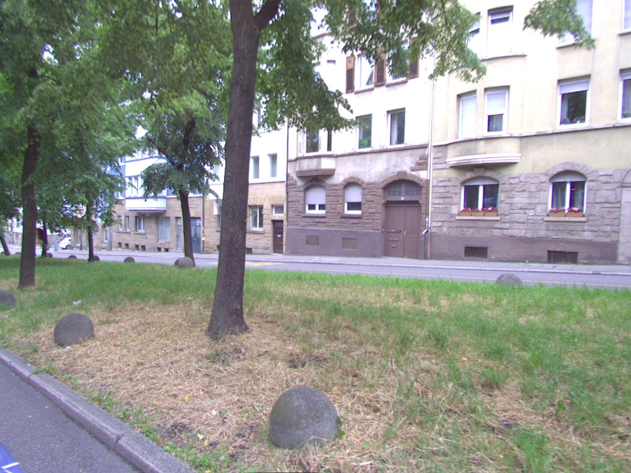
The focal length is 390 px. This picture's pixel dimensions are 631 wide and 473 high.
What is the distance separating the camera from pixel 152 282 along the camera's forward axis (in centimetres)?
893

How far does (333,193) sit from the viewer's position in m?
21.8

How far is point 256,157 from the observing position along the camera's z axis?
25.8 m

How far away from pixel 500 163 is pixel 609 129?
3.56 metres

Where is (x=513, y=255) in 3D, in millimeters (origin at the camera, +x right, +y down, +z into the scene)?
(7930, 749, 16352)

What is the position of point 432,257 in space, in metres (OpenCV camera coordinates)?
(5.32, 0.92, 18.40)

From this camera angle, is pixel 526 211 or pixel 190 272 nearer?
pixel 190 272

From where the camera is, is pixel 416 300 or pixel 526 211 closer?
pixel 416 300

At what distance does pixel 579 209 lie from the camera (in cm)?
1514

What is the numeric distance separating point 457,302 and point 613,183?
11.9m

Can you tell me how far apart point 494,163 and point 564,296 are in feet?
37.2

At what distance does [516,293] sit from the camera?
6.53 metres

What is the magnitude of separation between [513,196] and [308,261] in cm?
947

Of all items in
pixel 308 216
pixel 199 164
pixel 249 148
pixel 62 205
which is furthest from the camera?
pixel 308 216

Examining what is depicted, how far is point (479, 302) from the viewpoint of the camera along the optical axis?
241 inches

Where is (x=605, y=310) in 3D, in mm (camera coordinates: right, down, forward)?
(3785, 934, 5410)

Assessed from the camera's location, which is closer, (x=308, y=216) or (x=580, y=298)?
(x=580, y=298)

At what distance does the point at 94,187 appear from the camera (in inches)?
640

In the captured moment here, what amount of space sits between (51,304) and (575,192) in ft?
57.1

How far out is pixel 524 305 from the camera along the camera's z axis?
224 inches

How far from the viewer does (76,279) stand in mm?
9941

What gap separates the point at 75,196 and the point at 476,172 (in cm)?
1686

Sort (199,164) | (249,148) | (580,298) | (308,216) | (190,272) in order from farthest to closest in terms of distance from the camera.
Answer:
(308,216) → (199,164) → (190,272) → (580,298) → (249,148)
